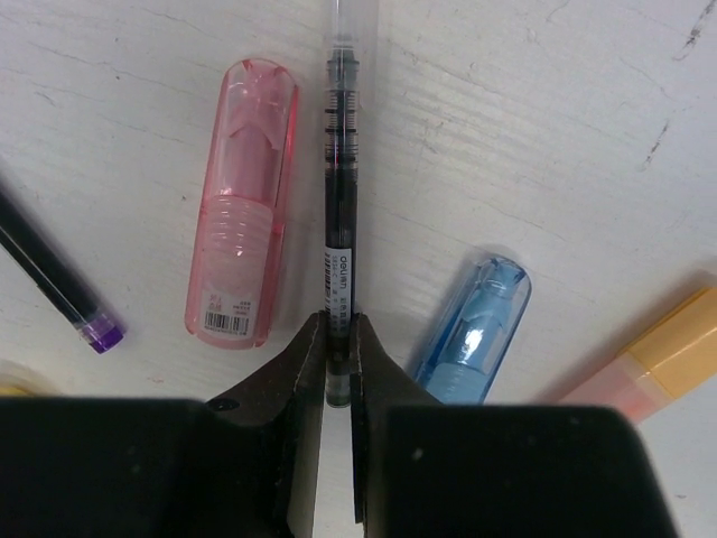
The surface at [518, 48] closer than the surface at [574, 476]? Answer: nope
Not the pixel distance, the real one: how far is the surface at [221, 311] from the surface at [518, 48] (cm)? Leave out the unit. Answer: 11.6
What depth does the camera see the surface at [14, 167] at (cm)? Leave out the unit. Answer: 12.9
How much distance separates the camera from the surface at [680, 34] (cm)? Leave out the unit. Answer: 12.4
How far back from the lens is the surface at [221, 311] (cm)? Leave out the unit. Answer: 13.4
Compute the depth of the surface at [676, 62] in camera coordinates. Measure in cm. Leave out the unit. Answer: 12.7
